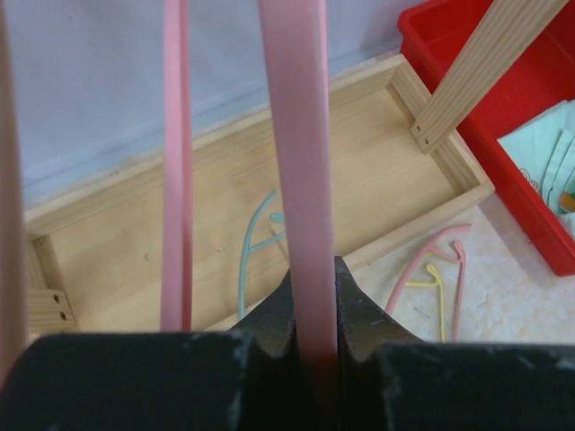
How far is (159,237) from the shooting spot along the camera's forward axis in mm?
517

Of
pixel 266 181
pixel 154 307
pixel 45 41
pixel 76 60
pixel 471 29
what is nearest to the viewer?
pixel 45 41

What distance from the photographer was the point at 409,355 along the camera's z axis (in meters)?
0.03

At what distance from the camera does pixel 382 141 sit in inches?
21.76

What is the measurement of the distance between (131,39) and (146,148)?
168mm

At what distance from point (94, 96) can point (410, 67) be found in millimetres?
417

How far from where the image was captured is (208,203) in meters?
0.53

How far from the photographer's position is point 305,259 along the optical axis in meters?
0.07

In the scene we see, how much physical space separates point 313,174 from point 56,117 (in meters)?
0.53

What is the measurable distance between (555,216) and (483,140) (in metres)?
0.13

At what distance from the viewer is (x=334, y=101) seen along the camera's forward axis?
0.55m

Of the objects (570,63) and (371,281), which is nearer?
(371,281)

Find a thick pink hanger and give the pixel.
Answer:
(303, 171)

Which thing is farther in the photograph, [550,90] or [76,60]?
[550,90]

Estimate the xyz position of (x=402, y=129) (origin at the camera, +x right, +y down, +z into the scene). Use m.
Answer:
(0.170, -0.126, 0.558)

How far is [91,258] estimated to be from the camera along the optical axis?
51.1cm

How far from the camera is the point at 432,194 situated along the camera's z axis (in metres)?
0.53

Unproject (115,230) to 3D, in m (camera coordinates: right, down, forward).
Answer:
(-0.221, 0.019, 0.522)
